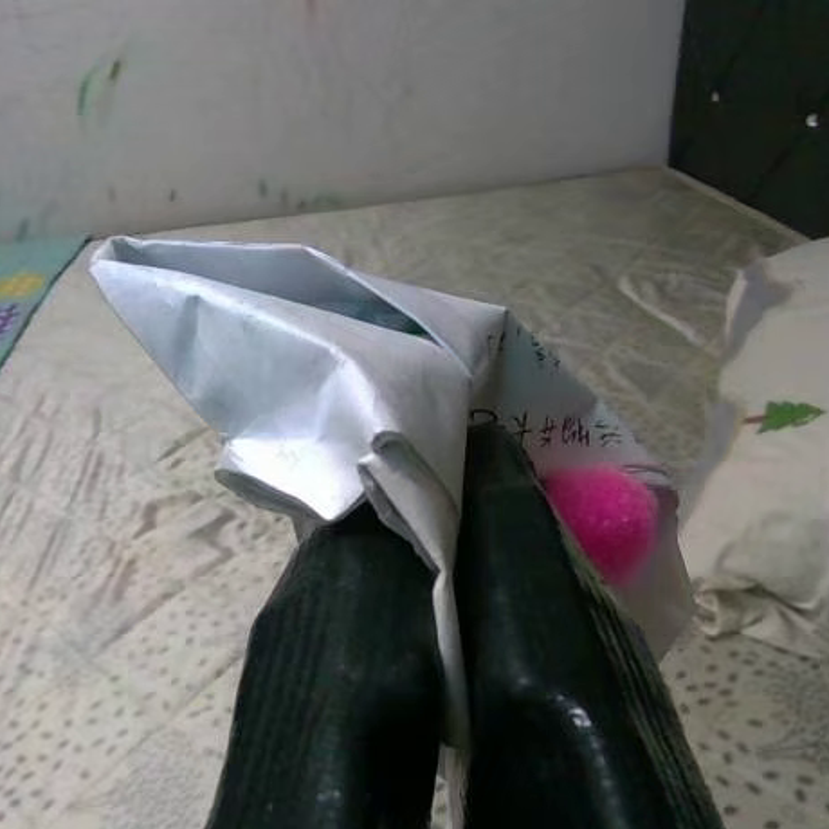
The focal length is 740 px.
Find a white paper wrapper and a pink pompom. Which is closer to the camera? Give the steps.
White paper wrapper: at (341, 379), depth ≈ 7.4 cm
Pink pompom: at (608, 509), depth ≈ 10.7 cm
Comparison: 7.4 < 10.7
Answer: white paper wrapper
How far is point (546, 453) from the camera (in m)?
0.11
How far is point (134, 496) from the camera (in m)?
0.74
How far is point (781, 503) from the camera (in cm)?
50.2
